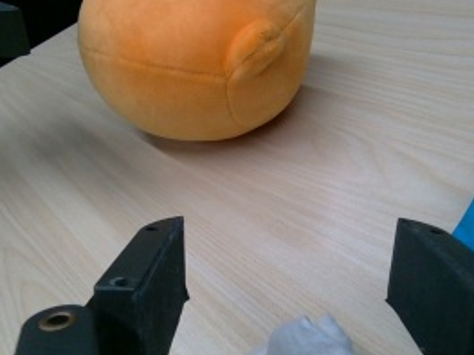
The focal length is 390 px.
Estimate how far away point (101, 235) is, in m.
0.233
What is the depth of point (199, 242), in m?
0.206
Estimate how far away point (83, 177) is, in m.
0.280
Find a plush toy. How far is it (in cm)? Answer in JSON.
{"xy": [195, 62], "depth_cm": 19.6}
